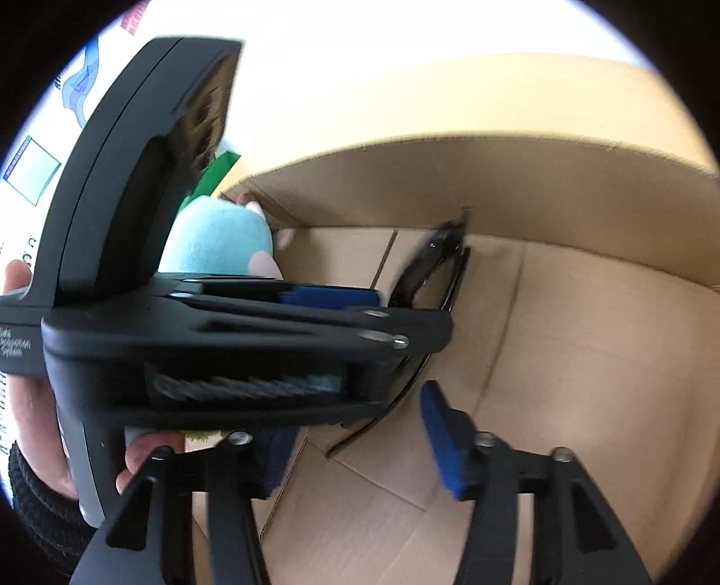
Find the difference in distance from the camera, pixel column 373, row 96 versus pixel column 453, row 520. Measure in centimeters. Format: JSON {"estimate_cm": 25.3}
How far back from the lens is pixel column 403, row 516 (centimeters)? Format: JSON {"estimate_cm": 11.0}
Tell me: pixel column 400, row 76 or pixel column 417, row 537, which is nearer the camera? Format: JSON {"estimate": "pixel column 417, row 537"}
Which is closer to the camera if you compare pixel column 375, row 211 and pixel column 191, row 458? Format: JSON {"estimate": "pixel column 191, row 458"}
